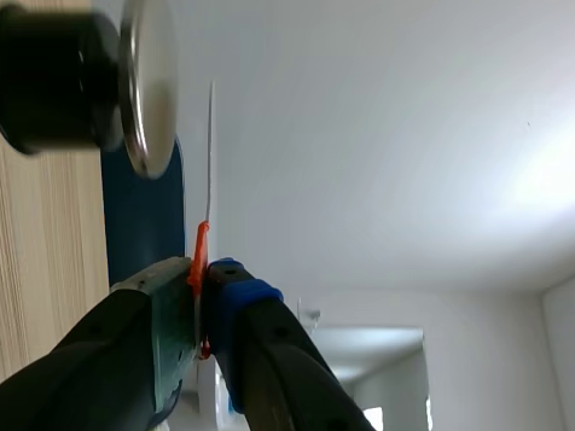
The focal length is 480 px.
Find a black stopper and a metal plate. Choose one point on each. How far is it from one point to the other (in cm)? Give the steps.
Black stopper: pixel (48, 62), depth ≈ 11.6 cm
Metal plate: pixel (147, 39), depth ≈ 11.9 cm
Gap in the image plane ≈ 2.5 cm
Depth gap = 11.9 - 11.6 = 0.3 cm
Total distance = √(gap in the image plane² + depth gap²) = √(2.5² + 0.3²) = 2.5 cm
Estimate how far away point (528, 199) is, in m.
1.762
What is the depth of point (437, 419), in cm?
256.6
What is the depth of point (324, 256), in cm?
233.5
